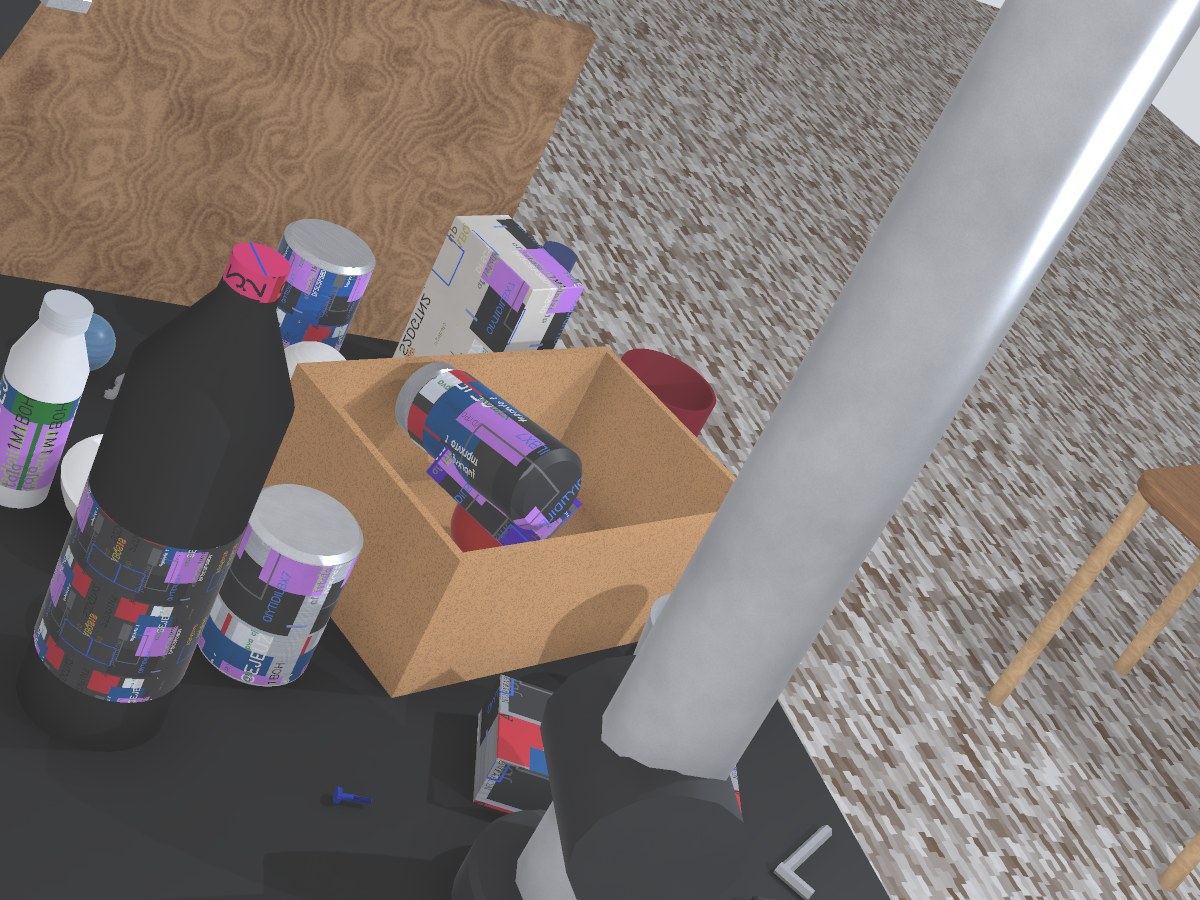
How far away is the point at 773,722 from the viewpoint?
1311 mm

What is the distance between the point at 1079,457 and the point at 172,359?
311.3 cm

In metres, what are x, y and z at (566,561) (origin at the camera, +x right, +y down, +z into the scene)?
(-0.022, 0.074, 1.175)

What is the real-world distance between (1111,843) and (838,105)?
285.3cm

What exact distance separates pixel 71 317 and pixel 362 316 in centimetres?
76.1

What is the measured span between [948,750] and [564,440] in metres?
1.410

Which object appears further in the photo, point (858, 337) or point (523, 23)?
point (523, 23)

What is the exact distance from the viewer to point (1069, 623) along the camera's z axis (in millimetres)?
3142

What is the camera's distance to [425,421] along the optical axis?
1.225 m

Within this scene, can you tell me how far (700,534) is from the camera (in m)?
1.267

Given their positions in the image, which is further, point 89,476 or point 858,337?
point 89,476

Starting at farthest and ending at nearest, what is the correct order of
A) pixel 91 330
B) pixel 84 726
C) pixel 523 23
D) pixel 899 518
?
pixel 899 518 → pixel 523 23 → pixel 91 330 → pixel 84 726

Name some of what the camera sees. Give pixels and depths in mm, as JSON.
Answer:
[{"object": "can", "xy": [281, 585], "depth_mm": 1060}]

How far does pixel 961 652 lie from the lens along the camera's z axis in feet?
9.522

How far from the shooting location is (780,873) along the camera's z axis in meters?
1.171

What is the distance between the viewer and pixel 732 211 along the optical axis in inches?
158.74

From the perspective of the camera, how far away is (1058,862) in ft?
8.359

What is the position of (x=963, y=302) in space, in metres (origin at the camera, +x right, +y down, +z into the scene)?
(0.160, -0.065, 0.782)
